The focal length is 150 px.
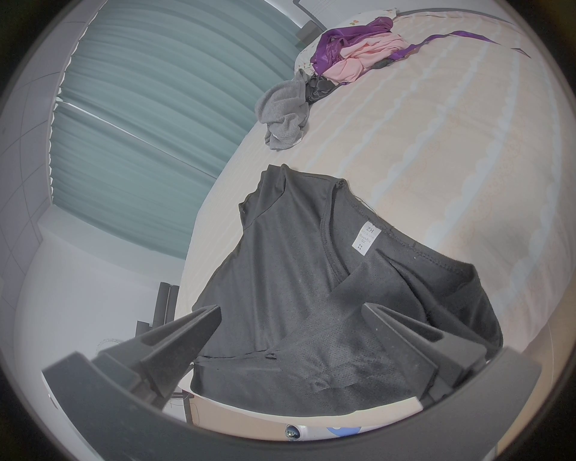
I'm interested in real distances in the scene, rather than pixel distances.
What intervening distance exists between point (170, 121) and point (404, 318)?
6.068ft

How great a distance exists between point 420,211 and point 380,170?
0.07 metres

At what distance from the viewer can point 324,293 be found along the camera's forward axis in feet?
0.52

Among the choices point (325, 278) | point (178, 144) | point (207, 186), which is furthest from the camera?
point (207, 186)

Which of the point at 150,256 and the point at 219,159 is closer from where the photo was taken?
the point at 219,159

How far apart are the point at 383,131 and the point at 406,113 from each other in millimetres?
46

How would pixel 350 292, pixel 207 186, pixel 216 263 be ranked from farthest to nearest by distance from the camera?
pixel 207 186 > pixel 216 263 > pixel 350 292

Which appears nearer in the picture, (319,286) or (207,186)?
(319,286)

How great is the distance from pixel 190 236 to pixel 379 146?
95.53 inches

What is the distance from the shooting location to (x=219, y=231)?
1.760 ft

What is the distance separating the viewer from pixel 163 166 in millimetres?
1300

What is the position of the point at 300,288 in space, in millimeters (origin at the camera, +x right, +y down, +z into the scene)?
(16, 71, 185)

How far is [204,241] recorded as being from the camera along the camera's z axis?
0.69 metres

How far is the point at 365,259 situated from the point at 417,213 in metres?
0.07

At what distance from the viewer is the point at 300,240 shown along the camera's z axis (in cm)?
21.6

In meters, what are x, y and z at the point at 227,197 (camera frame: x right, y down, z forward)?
(-0.261, -0.142, 0.645)

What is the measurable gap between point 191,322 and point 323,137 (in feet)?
1.10

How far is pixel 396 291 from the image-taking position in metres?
0.11

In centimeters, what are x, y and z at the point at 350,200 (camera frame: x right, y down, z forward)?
(7.6, -3.6, 17.9)

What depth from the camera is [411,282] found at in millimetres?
101

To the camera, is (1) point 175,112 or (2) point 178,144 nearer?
(1) point 175,112

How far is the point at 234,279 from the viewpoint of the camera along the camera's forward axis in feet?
1.04

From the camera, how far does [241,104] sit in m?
1.15
